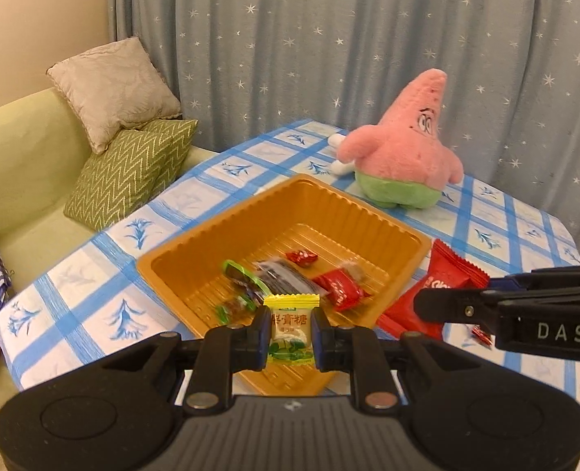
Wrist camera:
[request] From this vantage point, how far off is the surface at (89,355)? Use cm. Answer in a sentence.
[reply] The depth is 25.4cm.
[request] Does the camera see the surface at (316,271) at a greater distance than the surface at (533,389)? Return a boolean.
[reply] true
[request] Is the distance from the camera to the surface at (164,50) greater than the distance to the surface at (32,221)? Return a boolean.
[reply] true
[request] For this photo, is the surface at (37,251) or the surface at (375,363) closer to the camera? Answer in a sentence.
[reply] I'd say the surface at (375,363).
